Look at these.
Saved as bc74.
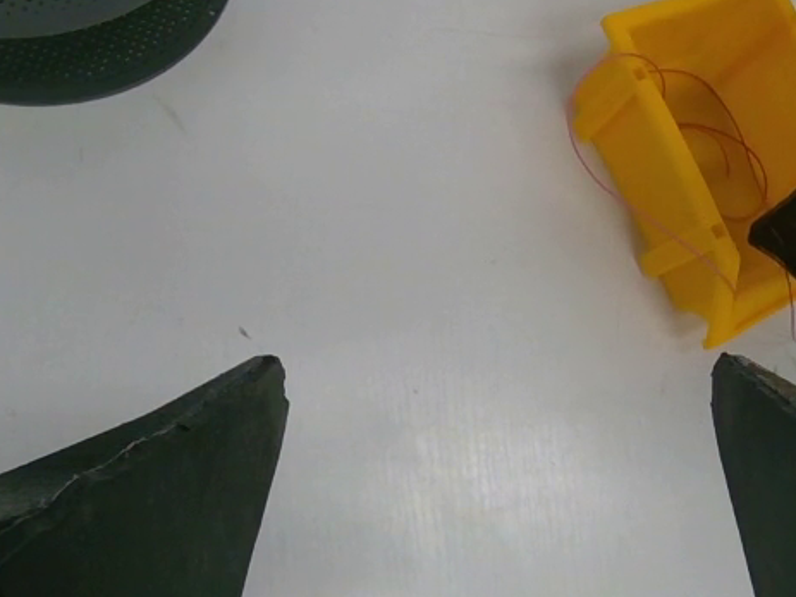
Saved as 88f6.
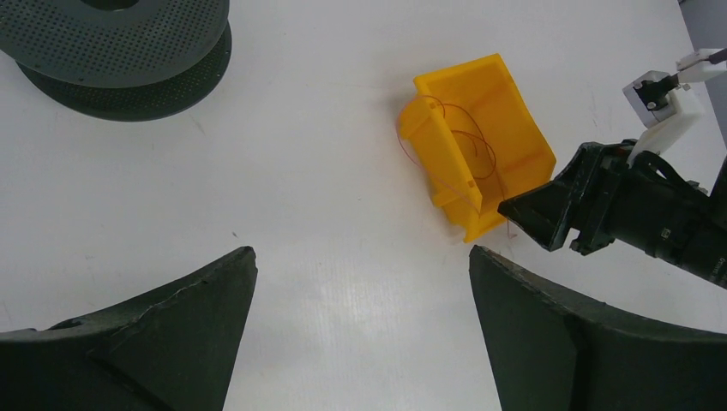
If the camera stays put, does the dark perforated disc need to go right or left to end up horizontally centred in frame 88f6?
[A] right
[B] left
A
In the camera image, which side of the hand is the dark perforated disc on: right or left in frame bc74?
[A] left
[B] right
A
